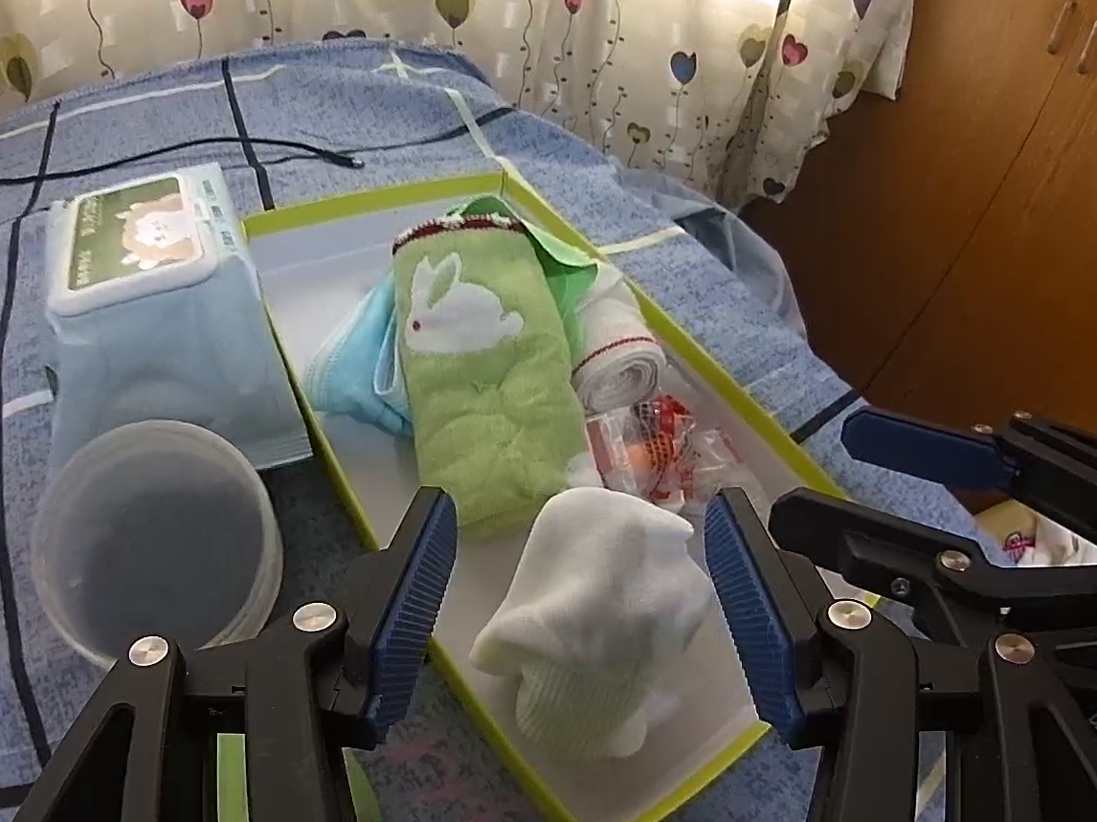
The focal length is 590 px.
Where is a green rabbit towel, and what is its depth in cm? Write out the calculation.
Location: (485, 364)
Endpoints: (406, 388), (570, 351)
Size in the image = √((570 - 406)² + (388 - 351)²) = 168 px
Actual size ≈ 5.8 cm
Distance = focal length × actual size / size in the image = 590 × 5.8 / 168 = 20.4 cm
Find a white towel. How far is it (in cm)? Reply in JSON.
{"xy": [618, 364], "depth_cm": 21.7}
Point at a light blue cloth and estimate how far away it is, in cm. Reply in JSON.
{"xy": [352, 377], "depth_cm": 20.3}
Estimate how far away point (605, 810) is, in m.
0.136
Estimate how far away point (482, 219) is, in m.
0.213
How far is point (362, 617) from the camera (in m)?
0.078
